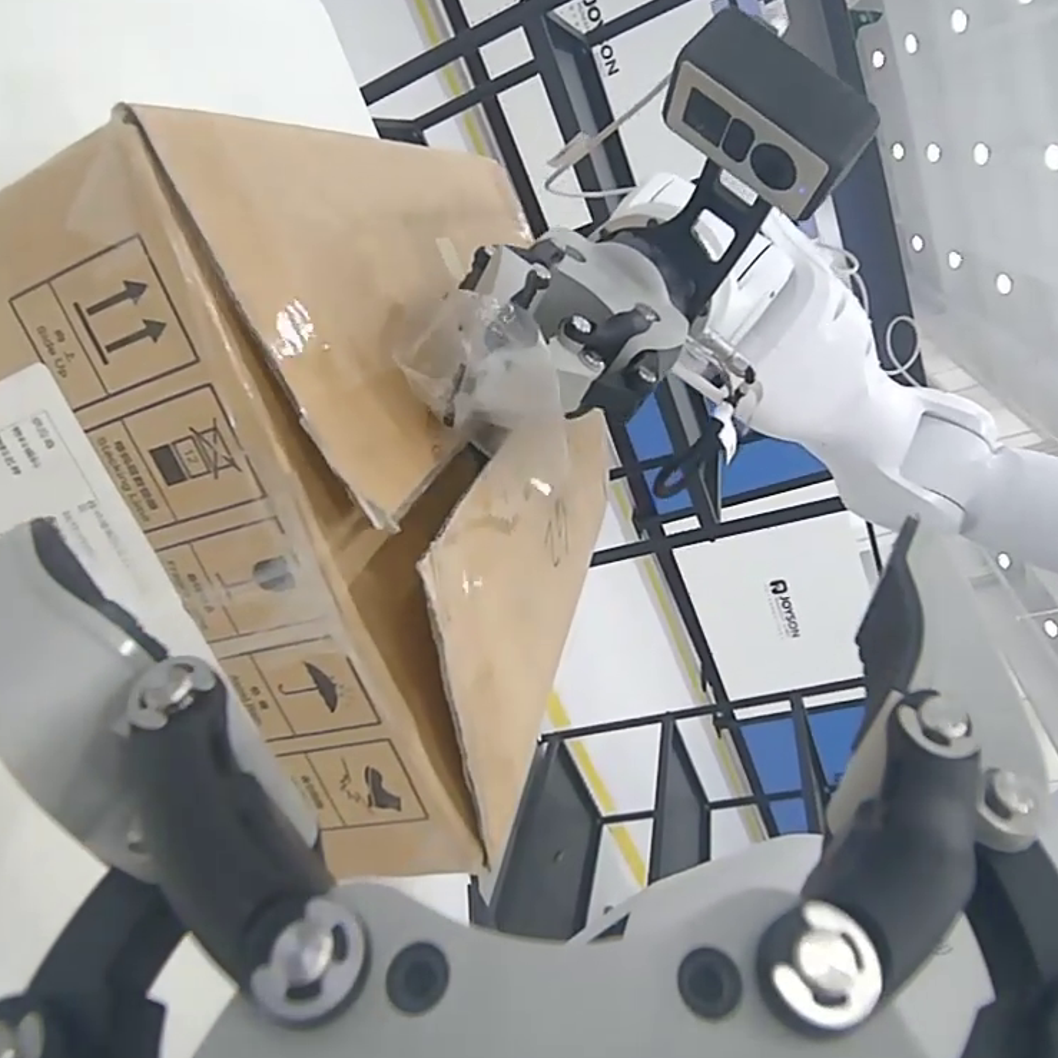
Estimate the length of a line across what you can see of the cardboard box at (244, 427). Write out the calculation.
Actual size: about 23.2 cm
Edges: (57, 156), (512, 816)
Size in pixels = sqrt((512 - 57)^2 + (816 - 156)^2) = 802 px
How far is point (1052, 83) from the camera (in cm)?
415.5
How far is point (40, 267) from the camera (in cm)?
16.8
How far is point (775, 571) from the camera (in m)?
3.268
